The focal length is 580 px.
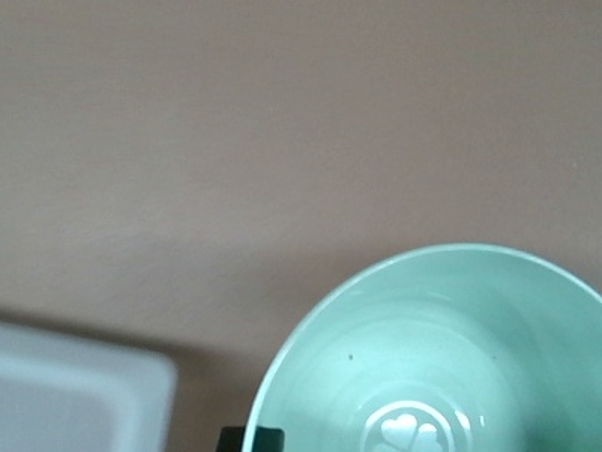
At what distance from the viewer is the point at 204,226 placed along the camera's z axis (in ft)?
0.98

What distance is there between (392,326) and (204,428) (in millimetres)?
152

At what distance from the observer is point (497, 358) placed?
0.589ft

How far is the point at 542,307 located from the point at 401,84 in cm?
17.4

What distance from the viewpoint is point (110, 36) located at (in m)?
0.31

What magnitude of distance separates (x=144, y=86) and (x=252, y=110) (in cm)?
5.8

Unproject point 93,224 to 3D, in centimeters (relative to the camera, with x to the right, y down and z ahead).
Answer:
(-10.8, -0.1, 30.0)

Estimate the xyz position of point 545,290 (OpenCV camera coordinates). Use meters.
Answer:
(0.064, 0.017, 0.153)

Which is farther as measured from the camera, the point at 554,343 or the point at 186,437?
the point at 186,437

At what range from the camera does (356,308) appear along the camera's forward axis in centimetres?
17.2

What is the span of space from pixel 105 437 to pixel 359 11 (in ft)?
0.84

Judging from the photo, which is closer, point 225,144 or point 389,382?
point 389,382

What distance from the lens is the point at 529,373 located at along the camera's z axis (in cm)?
17.6

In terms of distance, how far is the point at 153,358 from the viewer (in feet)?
0.96

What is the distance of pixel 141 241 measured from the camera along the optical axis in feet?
0.98

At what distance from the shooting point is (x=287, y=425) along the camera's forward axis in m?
0.17

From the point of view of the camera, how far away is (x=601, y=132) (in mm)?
301

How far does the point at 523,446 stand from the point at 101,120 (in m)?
0.25

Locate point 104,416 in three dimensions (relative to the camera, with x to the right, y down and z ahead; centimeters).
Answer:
(-10.1, 9.8, 29.1)
